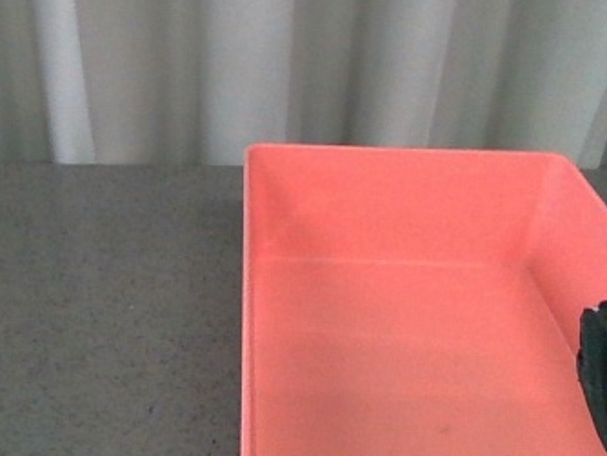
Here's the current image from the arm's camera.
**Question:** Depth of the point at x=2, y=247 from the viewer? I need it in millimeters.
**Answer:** 589mm

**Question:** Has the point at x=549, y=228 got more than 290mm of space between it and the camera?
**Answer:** Yes

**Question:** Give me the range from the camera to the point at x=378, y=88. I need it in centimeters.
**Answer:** 71cm

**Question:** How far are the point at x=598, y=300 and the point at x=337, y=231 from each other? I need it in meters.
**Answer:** 0.19m

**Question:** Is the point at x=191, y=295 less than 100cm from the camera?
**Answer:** Yes

